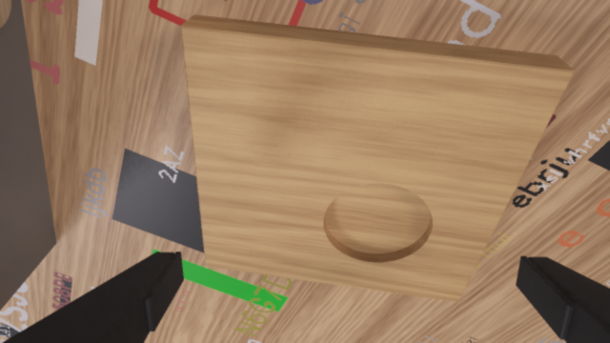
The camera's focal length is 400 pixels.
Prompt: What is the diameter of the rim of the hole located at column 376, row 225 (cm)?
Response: 4.1

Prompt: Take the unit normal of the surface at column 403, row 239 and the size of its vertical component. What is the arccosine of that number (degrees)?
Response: 0

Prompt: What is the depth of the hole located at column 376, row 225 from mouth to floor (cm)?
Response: 0.5

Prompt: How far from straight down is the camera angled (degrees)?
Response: 36

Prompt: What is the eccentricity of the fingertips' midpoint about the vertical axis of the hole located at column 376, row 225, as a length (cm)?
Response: 1.3

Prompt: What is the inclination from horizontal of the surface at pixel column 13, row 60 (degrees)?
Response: 90

